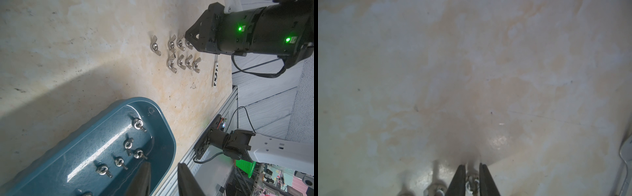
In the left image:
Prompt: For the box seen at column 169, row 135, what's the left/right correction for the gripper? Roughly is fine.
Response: 2 cm right.

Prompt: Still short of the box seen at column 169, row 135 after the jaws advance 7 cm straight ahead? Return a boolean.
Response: True

